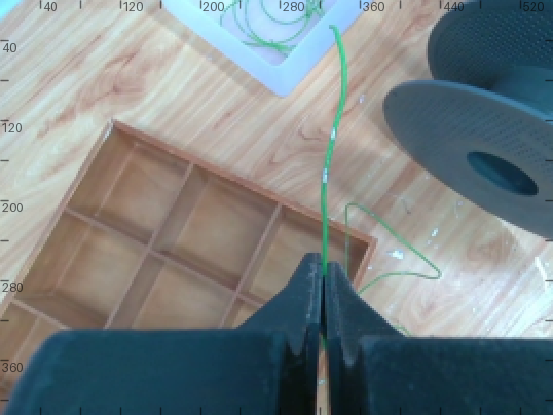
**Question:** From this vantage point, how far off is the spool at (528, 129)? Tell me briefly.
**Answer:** Around 7 inches.

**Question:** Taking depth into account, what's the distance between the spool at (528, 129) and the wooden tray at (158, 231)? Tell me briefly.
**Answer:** About 11 inches.

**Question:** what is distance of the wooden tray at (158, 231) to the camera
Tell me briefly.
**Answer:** Close to 14 inches.

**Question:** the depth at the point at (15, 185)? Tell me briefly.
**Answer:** Somewhere near 17 inches.

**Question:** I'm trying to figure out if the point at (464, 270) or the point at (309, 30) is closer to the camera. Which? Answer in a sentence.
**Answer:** The point at (464, 270) is in front.

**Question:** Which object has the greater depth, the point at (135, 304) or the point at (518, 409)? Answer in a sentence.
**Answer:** The point at (135, 304) lies farther out.

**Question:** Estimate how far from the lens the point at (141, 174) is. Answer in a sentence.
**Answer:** I'd estimate 16 inches.

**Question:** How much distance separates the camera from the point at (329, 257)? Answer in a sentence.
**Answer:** The camera is 14 inches from the point at (329, 257).

